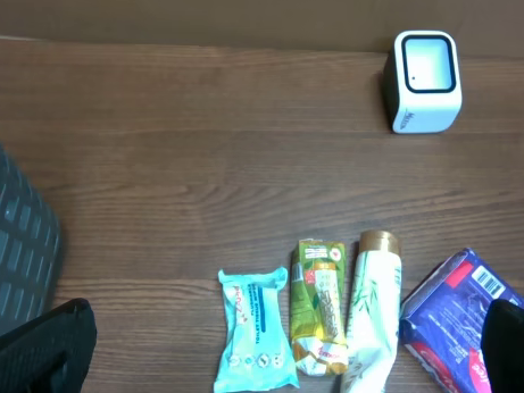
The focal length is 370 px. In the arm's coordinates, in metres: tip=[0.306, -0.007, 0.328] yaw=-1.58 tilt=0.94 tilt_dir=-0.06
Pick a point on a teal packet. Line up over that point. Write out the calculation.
Teal packet: pixel (256, 369)
Where the gripper would land: (256, 365)
Error right in the picture: about 0.000 m
Error up in the picture: about -0.004 m
Picture right, in the arm's axes = (cos(yaw), sin(yaw)) = (cos(-1.58), sin(-1.58)) = (-0.009, -1.000)
Picture up, in the arm's axes = (-sin(yaw), cos(yaw)) = (1.000, -0.009)
Move = error right * picture right + error up * picture up = 0.000 * (-0.009, -1.000) + (-0.004) * (1.000, -0.009) = (-0.004, 0.000) m
Target = tip + move = (0.306, -0.007) + (-0.004, 0.000) = (0.302, -0.007) m
Distance to move = sqrt((-0.004)^2 + 0.000^2) = 0.004 m
Lined up to begin with (within 0.02 m)? 0.004 < 0.02, so yes
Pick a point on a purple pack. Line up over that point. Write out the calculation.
Purple pack: pixel (446, 306)
Where the gripper would land: (256, 365)
Error right in the picture: about 0.191 m
Error up in the picture: about 0.057 m
Picture right, in the arm's axes = (cos(yaw), sin(yaw)) = (cos(-1.58), sin(-1.58)) = (-0.009, -1.000)
Picture up, in the arm's axes = (-sin(yaw), cos(yaw)) = (1.000, -0.009)
Move = error right * picture right + error up * picture up = 0.191 * (-0.009, -1.000) + 0.057 * (1.000, -0.009) = (0.055, -0.192) m
Target = tip + move = (0.306, -0.007) + (0.055, -0.192) = (0.361, -0.199) m
Distance to move = sqrt(0.055^2 + (-0.192)^2) = 0.200 m
Lined up to begin with (within 0.02 m)? 0.200 >= 0.02, so no
